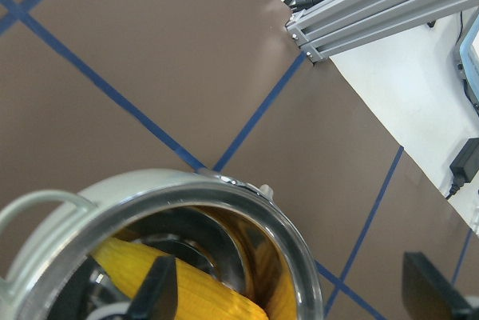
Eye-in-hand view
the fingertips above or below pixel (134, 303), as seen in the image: above
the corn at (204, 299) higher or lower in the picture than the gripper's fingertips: lower
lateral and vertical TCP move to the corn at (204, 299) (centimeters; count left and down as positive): 5.7, 10.1
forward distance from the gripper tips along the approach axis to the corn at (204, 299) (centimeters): 14.1
